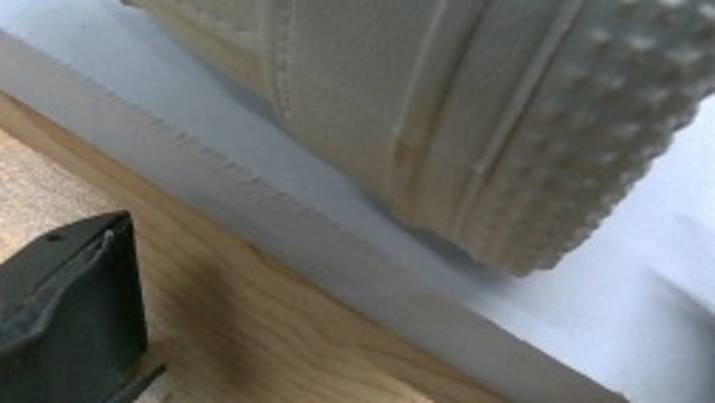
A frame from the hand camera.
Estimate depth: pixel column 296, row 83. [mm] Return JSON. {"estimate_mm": 64}
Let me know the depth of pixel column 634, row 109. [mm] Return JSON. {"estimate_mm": 46}
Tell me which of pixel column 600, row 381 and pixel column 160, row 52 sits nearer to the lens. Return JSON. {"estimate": "pixel column 600, row 381"}
